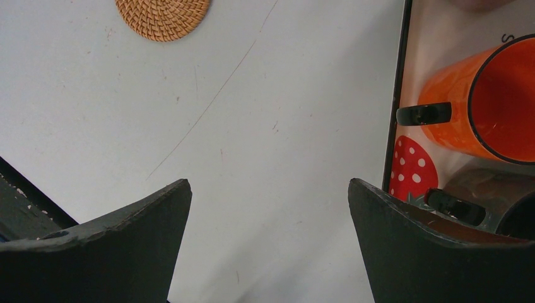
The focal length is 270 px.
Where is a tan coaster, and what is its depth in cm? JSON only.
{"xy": [162, 19], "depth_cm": 27.3}
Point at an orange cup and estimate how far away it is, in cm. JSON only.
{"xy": [487, 91], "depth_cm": 25.3}
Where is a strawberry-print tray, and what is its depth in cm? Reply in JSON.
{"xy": [450, 34], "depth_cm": 25.6}
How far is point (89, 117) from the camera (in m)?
0.293
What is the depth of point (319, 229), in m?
0.289
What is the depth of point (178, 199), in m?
0.130
